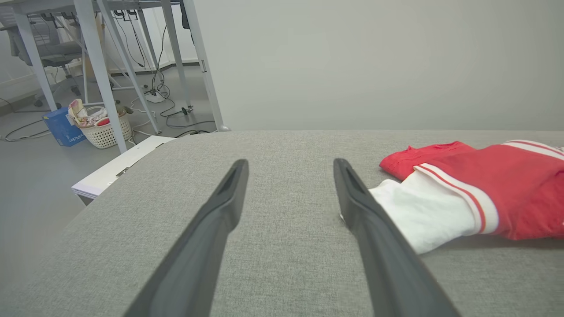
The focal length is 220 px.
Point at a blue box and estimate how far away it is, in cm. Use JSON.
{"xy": [61, 127], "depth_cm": 116.7}
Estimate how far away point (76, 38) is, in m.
1.799
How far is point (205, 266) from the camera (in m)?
0.062
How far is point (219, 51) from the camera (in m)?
0.588
